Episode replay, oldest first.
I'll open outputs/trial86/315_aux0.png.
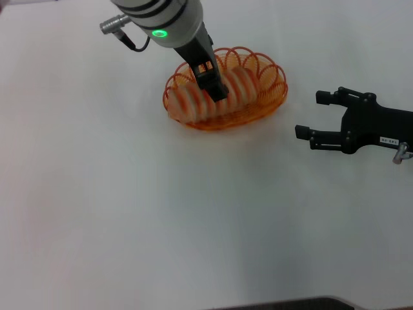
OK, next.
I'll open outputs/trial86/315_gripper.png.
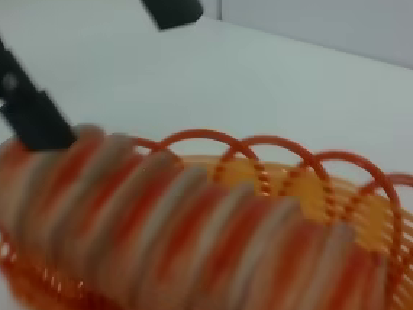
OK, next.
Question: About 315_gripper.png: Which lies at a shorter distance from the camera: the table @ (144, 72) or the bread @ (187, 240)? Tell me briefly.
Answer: The bread, it seems.

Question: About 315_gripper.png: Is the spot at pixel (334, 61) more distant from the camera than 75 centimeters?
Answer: no

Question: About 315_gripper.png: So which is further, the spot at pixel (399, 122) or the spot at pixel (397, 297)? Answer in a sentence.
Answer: The spot at pixel (399, 122) sits farther back.

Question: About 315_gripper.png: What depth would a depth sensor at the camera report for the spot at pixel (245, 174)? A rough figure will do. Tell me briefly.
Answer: Approximately 37 centimeters.

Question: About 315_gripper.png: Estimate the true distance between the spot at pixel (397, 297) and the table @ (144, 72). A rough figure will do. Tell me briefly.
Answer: Roughly 31 centimeters in a straight line.

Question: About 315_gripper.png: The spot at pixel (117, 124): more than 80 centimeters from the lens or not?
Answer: no

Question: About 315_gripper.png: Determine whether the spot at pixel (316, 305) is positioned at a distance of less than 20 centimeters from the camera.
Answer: no

